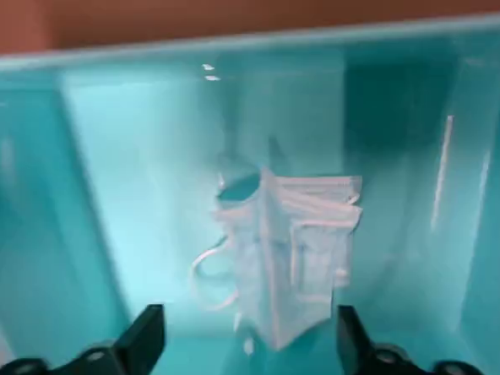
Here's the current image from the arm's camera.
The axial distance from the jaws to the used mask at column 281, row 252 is 7.9 cm.
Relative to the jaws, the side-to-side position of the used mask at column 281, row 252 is 1.5 cm to the right.
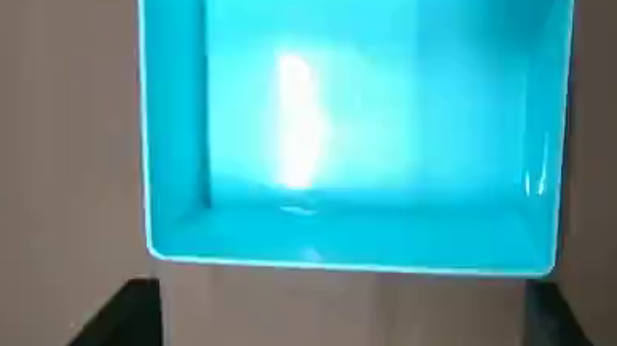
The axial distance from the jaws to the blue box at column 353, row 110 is 41.3 cm.
